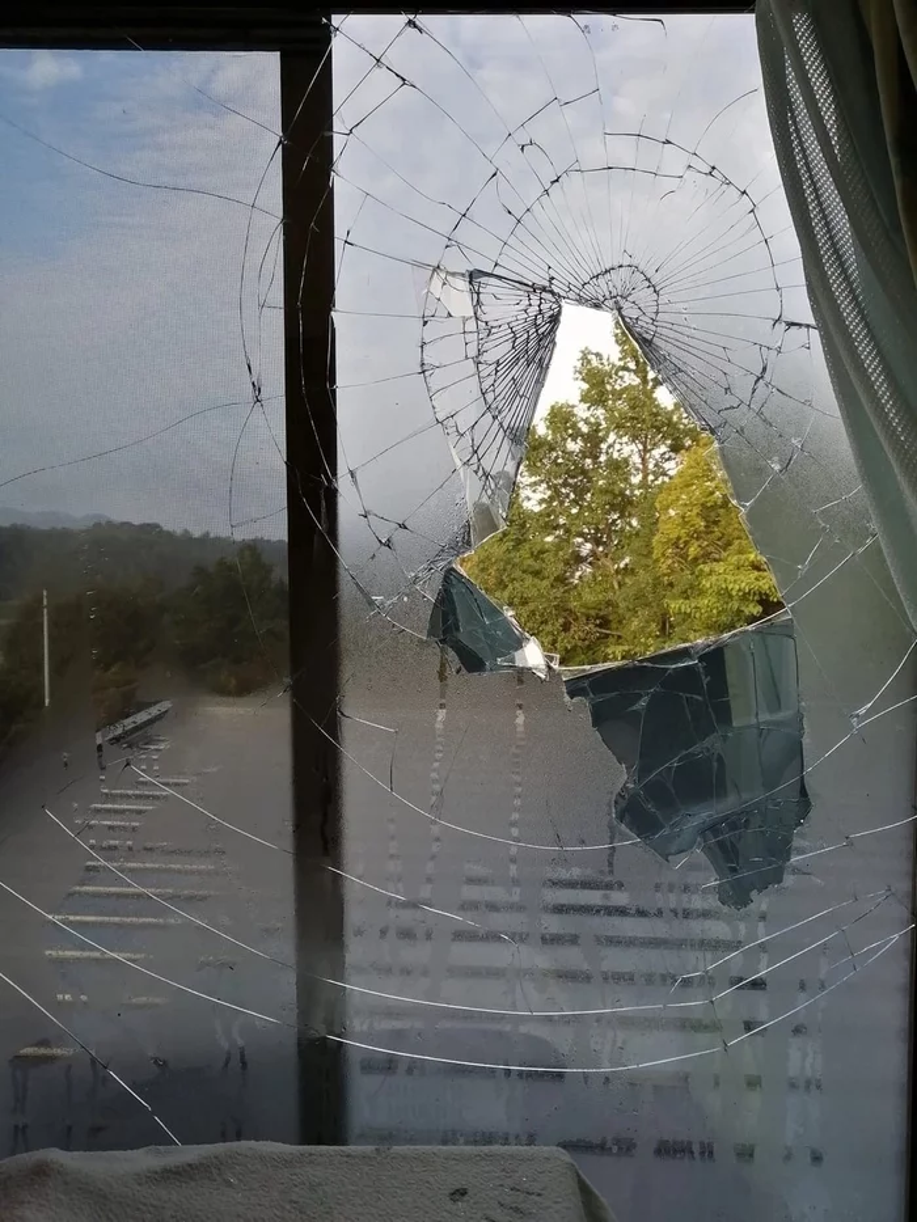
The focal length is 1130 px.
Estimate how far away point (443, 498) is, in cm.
85.5
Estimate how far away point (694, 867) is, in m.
0.862
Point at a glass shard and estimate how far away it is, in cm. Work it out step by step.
Position in the image: (710, 752)
Endpoints: (676, 650), (749, 901)
Size in the image = sqrt((749 - 676)^2 + (901 - 650)^2) = 261 px
Actual size ≈ 20.0 cm
Depth = focal length * actual size / size in the image = 1130 * 20.0 / 261 = 86.6 cm
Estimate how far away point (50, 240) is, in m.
0.852
